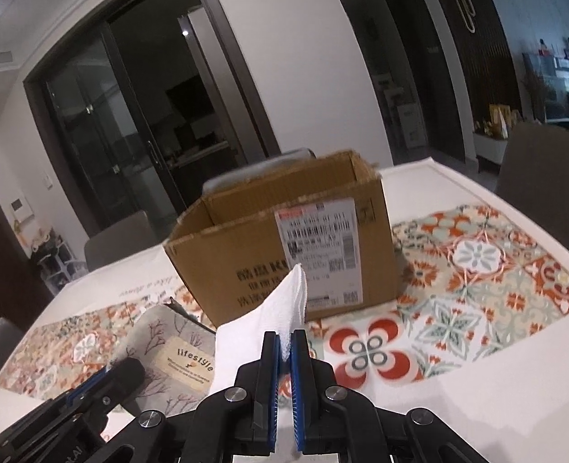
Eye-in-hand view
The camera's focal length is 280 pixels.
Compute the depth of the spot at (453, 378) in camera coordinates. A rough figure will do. 7 inches
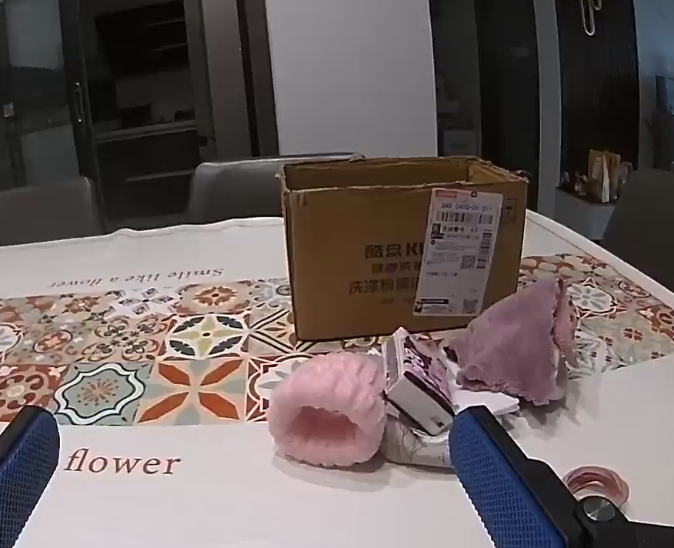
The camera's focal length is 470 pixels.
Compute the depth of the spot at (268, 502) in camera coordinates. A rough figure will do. 11 inches
